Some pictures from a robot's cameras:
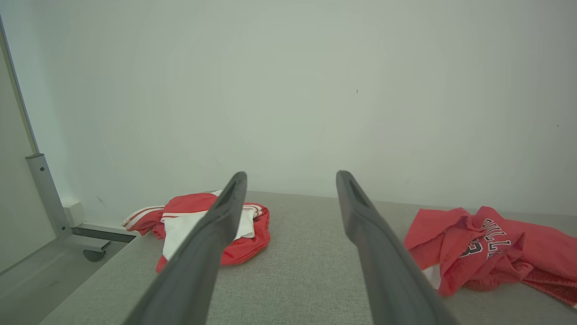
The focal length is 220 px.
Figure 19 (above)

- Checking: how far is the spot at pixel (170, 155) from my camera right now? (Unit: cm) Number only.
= 69.7
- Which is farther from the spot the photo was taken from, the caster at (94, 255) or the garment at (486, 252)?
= caster
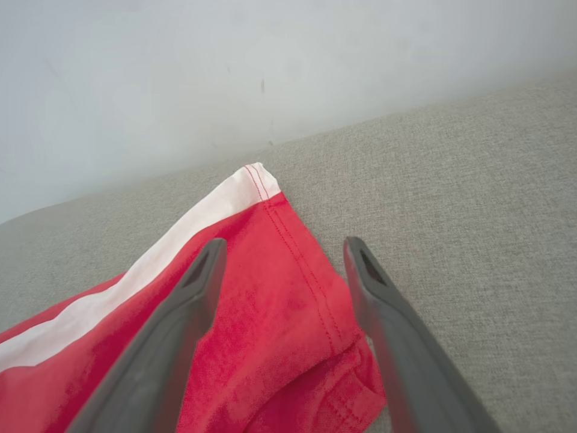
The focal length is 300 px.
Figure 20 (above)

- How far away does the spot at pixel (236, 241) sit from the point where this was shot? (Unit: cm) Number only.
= 20.5
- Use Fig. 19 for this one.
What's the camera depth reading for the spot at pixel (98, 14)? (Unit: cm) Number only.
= 59.6
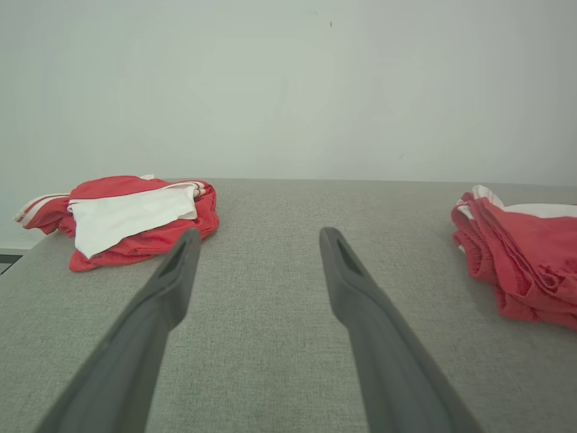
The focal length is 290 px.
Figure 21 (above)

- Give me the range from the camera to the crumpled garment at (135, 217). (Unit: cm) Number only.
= 29.1
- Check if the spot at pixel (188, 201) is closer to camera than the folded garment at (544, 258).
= no
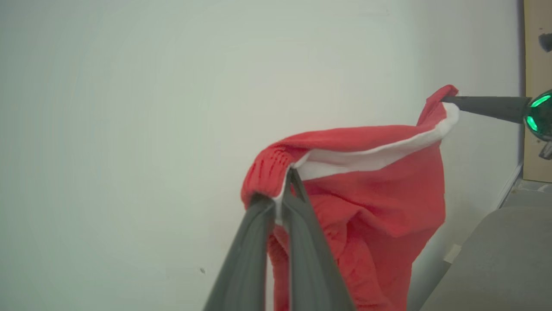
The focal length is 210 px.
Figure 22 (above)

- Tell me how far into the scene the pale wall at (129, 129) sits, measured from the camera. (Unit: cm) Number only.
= 21.6
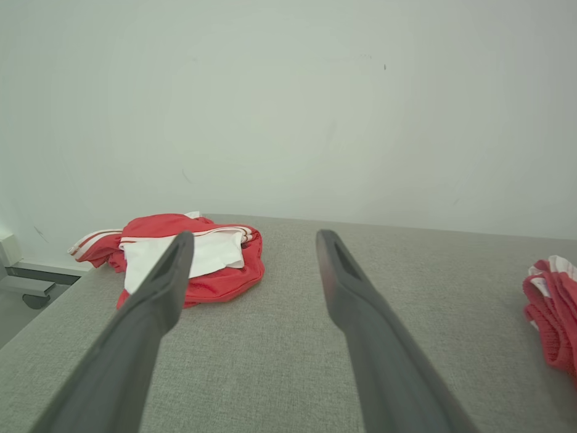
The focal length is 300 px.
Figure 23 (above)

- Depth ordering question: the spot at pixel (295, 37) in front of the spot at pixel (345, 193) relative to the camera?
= yes
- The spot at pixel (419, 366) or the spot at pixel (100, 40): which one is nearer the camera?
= spot at pixel (419, 366)
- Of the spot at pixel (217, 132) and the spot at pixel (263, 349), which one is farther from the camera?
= spot at pixel (217, 132)
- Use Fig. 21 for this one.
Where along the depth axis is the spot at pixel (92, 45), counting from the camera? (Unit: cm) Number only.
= 54.0
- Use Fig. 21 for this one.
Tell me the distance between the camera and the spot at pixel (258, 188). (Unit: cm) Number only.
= 45.1
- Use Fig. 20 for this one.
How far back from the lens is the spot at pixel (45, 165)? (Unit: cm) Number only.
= 55.7
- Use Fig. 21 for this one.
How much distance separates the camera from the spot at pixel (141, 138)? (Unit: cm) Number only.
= 62.0
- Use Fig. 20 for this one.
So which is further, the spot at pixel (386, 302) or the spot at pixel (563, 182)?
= spot at pixel (563, 182)
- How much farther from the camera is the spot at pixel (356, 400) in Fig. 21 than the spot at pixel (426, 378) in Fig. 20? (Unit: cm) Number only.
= 13.0
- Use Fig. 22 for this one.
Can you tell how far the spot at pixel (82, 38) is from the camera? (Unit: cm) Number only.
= 21.5
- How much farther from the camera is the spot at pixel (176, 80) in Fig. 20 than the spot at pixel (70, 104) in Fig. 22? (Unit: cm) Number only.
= 21.4
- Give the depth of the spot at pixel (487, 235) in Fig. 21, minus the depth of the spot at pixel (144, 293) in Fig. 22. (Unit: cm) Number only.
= 4.8
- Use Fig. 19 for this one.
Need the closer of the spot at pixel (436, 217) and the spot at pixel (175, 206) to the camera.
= spot at pixel (436, 217)
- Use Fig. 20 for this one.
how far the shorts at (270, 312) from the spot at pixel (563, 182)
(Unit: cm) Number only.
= 18.1
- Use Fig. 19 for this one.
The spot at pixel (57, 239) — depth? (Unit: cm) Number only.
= 73.1
